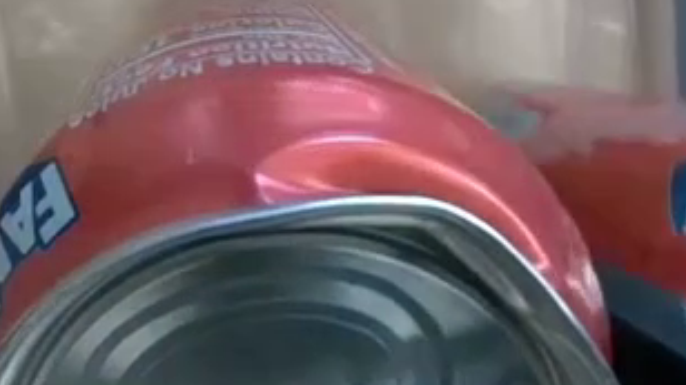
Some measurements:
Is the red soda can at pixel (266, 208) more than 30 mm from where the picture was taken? Yes.
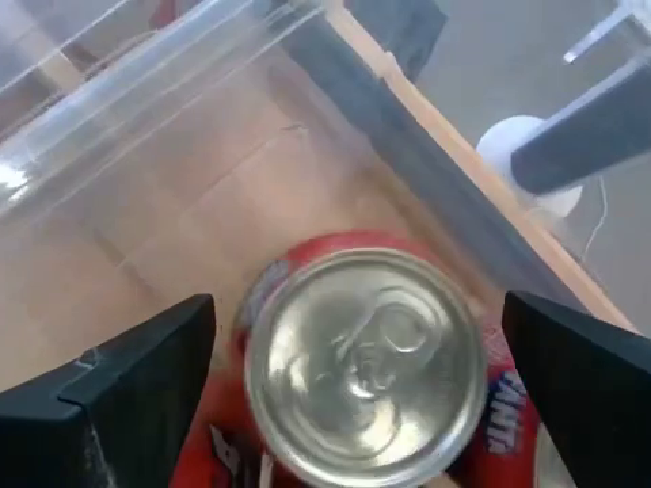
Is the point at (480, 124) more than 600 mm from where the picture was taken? No.
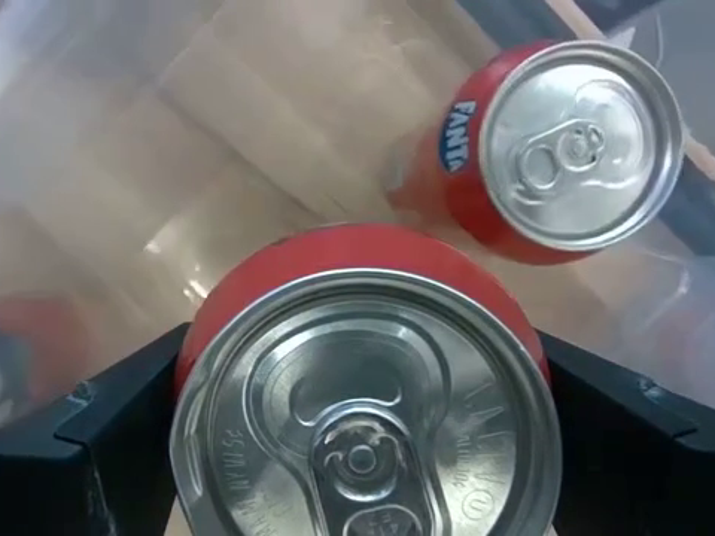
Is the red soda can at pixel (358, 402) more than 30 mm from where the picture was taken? Yes.
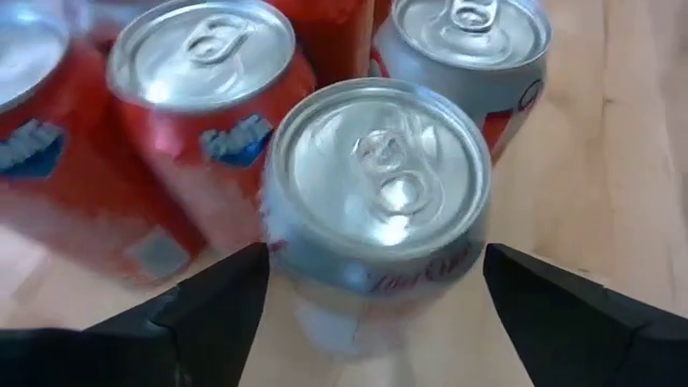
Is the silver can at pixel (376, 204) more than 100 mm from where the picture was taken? No.
